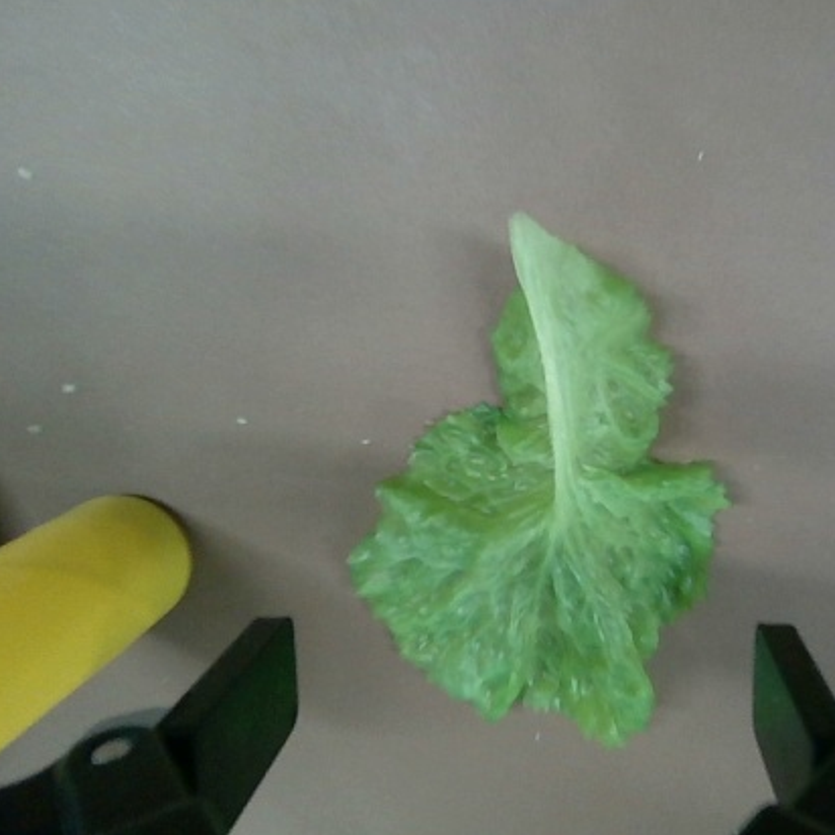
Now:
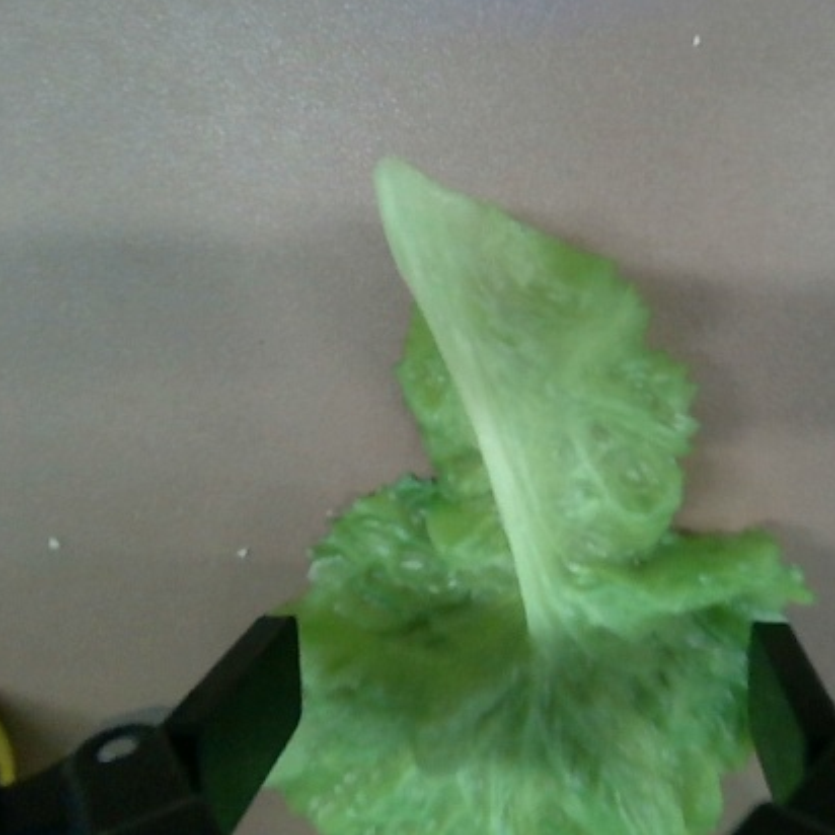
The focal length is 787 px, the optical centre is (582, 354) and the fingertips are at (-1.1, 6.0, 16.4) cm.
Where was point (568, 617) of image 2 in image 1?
[580, 495]
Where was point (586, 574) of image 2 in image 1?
[594, 471]
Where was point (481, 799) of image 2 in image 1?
[504, 616]
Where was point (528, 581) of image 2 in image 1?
[560, 469]
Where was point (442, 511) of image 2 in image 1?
[506, 426]
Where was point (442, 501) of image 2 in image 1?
[506, 420]
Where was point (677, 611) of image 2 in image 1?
[646, 500]
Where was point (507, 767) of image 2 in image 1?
[525, 594]
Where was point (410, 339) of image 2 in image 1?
[504, 316]
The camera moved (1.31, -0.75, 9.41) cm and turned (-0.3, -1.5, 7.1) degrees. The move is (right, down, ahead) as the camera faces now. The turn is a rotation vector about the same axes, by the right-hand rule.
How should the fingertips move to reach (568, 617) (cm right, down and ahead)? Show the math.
Match in image 1: (580, 495)
Lens distortion: small
Corrected for the turn = (580, 495) rotated by (0.3, 1.5, -7.1) degrees = (618, 489)
Parallax in y = 489 - 617 = -128 px
Pixels from centre = 489 - 354 = 135 px
Depth = (focal length * move down - pixels from centre * move ahead) / parallax = (787 * (-0.75) - 135 * 9.41) / (-128) = (-590.25 - 1270.35) / (-128) = -1860.6 / (-128) = 14.5 cm
Right of the camera = (x - centre x) * depth / focal length = (568 - 582) * 14.5 / 787 = -0.3 cm
Down from the camera = (y - centre y) * depth / focal length = (617 - 354) * 14.5 / 787 = 4.8 cm
Offset = (right, down, depth) - fingertips = (-0.3, 4.8, 14.5) - (-1.1, 6.0, 16.4) = (0.8, -1.2, -1.9) cm
Is that point where the fingertips would close? maybe
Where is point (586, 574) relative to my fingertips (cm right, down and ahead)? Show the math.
Match in image 1: (594, 471)
Lens distortion: small
Corrected for the turn = (594, 471) rotated by (0.3, 1.5, -7.1) degrees = (629, 463)
Parallax in y = 463 - 574 = -111 px
Pixels from centre = 463 - 354 = 109 px
Depth = (focal length * move down - pixels from centre * move ahead) / parallax = (787 * (-0.75) - 109 * 9.41) / (-111) = (-590.25 - 1025.69) / (-111) = -1615.94 / (-111) = 14.6 cm
Right of the camera = (x - centre x) * depth / focal length = (586 - 582) * 14.6 / 787 = 0.1 cm
Down from the camera = (y - centre y) * depth / focal length = (574 - 354) * 14.6 / 787 = 4.1 cm
Offset = (right, down, depth) - fingertips = (0.1, 4.1, 14.6) - (-1.1, 6.0, 16.4) = (1.2, -1.9, -1.8) cm
Is that point where the fingertips would close? no
